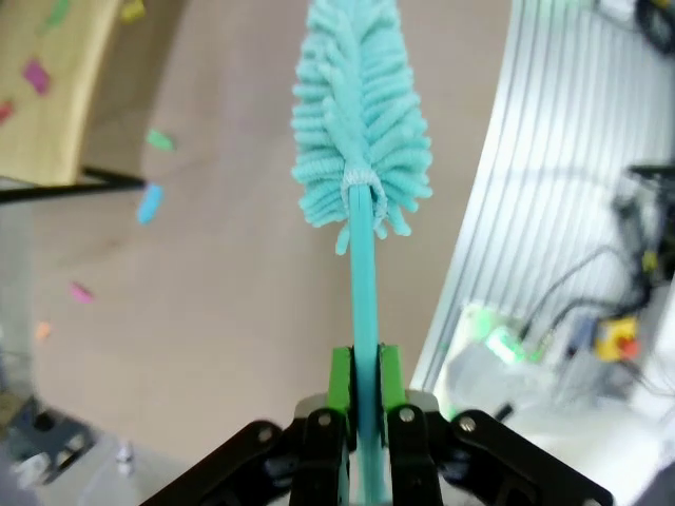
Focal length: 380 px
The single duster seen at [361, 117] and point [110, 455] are 2.06m apart.
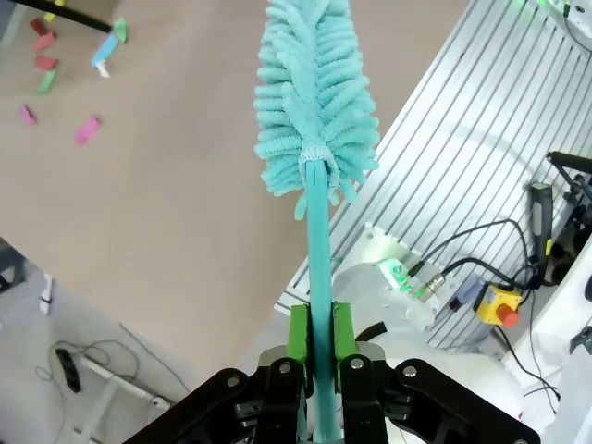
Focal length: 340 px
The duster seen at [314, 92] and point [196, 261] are 0.35m apart.
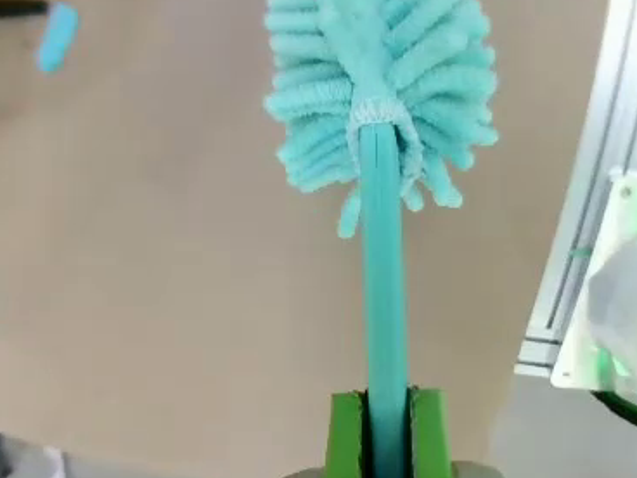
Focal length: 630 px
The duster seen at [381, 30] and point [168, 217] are 0.33m apart.
